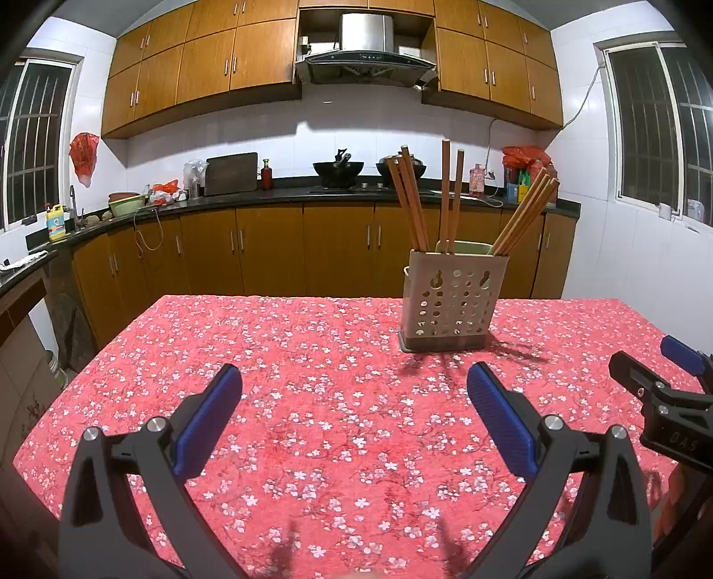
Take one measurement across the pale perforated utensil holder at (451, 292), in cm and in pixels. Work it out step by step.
True size ≈ 15.3 cm
Edge pixels: (448, 351), (458, 240)
Size in the image = √((458 − 448)² + (351 − 240)²) = 111 px
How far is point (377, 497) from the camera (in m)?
0.172
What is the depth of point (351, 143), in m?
1.732
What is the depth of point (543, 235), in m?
1.499
